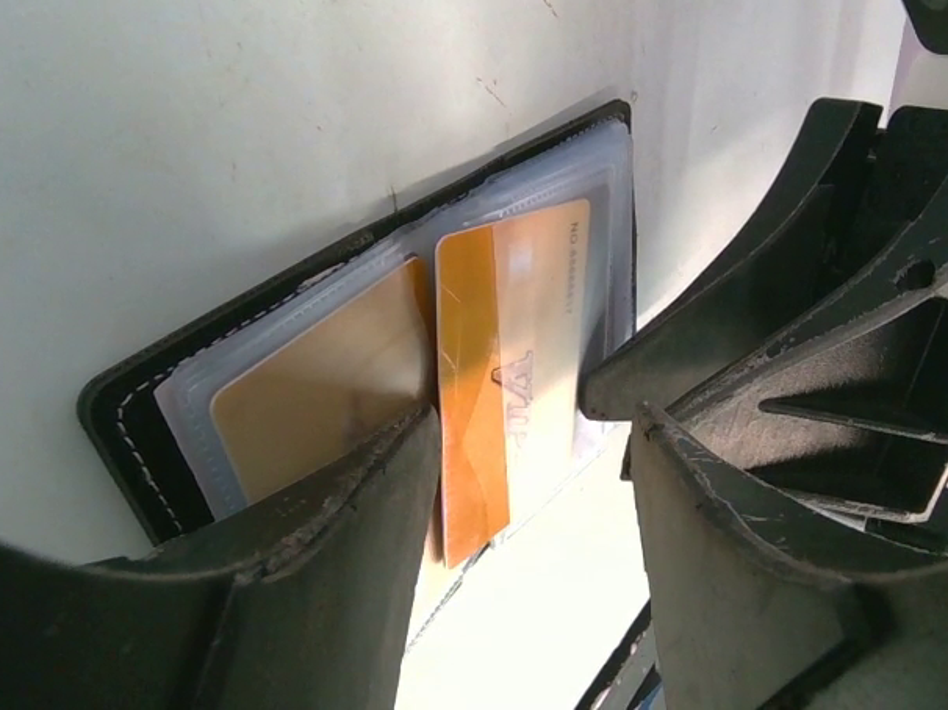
Excluding the object nearer the left edge of the view, which one remains, the orange-and-cream credit card located at (515, 335) or the tan card located at (319, 390)?
Answer: the orange-and-cream credit card
To give the tan card located at (319, 390) more sideways clearance from the orange-and-cream credit card located at (515, 335), which way should the tan card located at (319, 390) be slid in the image, left or right?
Answer: left
